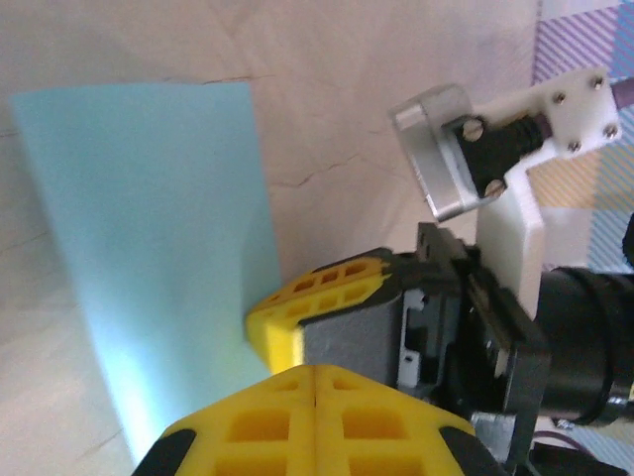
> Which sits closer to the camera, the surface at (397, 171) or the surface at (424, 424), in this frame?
The surface at (424, 424).
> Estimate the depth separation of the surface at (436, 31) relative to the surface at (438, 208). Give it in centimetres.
15.4 cm.
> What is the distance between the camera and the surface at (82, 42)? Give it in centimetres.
11.0 cm.
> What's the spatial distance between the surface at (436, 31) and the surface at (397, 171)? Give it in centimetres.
11.2 cm.
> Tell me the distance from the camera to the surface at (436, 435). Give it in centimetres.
6.1 cm.
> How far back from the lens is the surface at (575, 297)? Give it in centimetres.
14.1 cm.
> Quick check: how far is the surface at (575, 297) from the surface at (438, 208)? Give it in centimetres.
6.5 cm.
